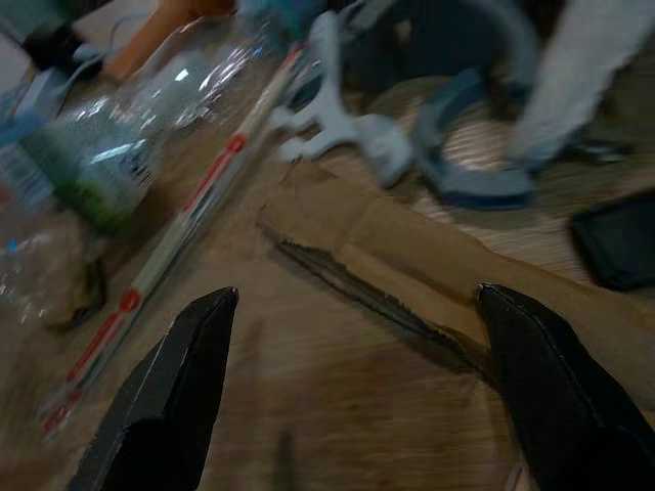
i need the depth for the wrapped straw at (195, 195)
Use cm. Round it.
around 18 centimetres
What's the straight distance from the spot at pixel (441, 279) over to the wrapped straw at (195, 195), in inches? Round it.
around 5 inches
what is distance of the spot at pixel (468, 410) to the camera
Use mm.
around 108 millimetres
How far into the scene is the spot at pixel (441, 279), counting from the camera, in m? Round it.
around 0.11 metres
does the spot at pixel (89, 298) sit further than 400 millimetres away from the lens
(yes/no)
no
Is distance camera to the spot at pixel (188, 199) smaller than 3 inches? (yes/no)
no
